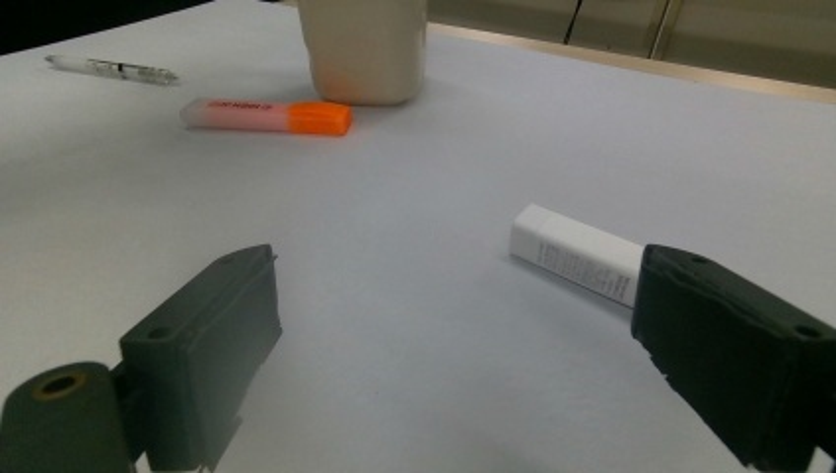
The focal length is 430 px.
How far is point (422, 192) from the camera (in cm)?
24.1
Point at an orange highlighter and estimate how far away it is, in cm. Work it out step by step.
Location: (302, 117)
Opposite edges: (180, 113), (349, 119)
Apparent size = sqrt((349 - 180)^2 + (119 - 113)^2) = 169 px
True size: about 12.2 cm
Depth = focal length * true size / apparent size = 430 * 12.2 / 169 = 31.0 cm
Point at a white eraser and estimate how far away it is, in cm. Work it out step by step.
Location: (588, 255)
Opposite edges: (567, 278), (588, 225)
Apparent size = sqrt((588 - 567)^2 + (278 - 225)^2) = 57 px
True size: about 2.4 cm
Depth = focal length * true size / apparent size = 430 * 2.4 / 57 = 18.1 cm
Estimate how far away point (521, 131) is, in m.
0.291
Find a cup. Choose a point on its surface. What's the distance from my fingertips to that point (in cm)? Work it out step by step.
Where the fingertips would meet: pixel (451, 268), depth: about 11.2 cm
Cup: pixel (363, 34), depth: about 27.6 cm
Ahead = object depth - fingertip depth = 27.6 - 11.2 = 16.4 cm
Right of the fingertips: about -4.3 cm
Down from the fingertips: about -14.0 cm
Total distance = sqrt(ahead^2 + right^2 + down^2) = sqrt(16.4^2 + (-4.3)^2 + (-14.0)^2) = 22.0 cm
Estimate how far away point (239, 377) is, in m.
0.075
